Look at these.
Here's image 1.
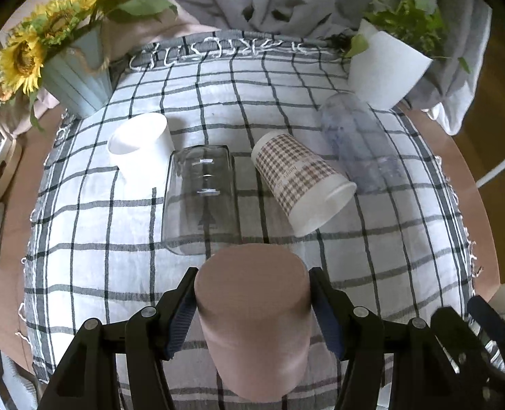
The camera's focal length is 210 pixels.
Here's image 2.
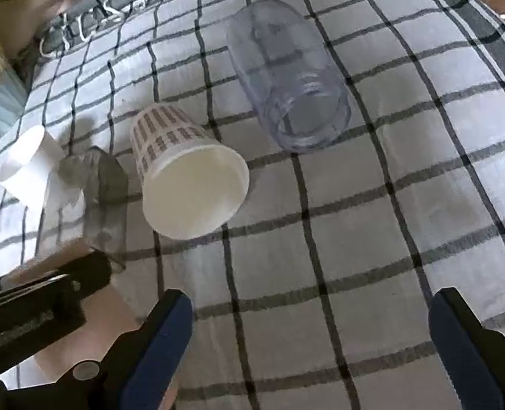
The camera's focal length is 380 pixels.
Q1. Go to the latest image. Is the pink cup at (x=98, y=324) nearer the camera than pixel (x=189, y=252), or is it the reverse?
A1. The pink cup at (x=98, y=324)

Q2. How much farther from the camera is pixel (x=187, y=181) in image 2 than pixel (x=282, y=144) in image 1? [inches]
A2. 1.8 inches

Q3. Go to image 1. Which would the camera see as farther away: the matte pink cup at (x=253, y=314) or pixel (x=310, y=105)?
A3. Pixel (x=310, y=105)

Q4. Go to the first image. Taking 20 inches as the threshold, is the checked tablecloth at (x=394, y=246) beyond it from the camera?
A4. No

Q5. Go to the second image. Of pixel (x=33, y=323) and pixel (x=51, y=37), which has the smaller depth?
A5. Pixel (x=33, y=323)

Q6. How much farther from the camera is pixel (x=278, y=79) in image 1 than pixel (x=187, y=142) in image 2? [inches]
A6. 3.8 inches

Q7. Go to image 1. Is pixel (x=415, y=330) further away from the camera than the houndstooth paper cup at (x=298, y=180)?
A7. No

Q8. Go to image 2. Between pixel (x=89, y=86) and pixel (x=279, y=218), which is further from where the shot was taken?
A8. Pixel (x=89, y=86)

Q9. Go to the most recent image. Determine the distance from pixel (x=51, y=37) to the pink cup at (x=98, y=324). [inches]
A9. 20.2 inches

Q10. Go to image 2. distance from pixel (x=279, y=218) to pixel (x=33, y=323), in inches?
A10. 6.9 inches

